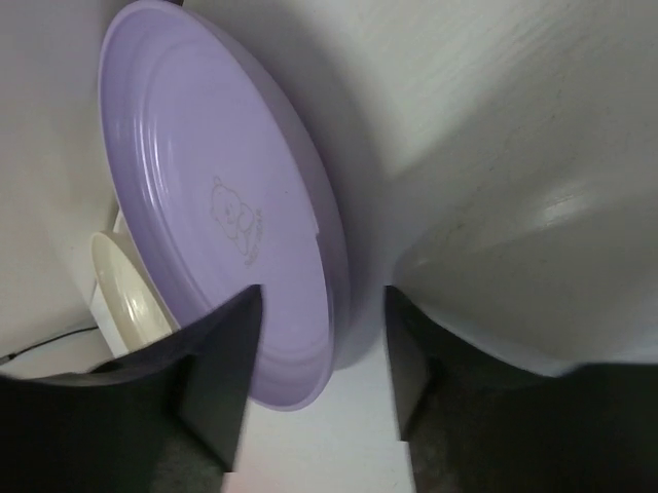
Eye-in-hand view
range to the spot at pixel 301,286 (centimetres): 19
range to the spot at pixel 633,218 (centimetres): 9
range to the spot at pixel 37,370 (centimetres): 70
range to the spot at pixel 486,287 (centimetres): 12
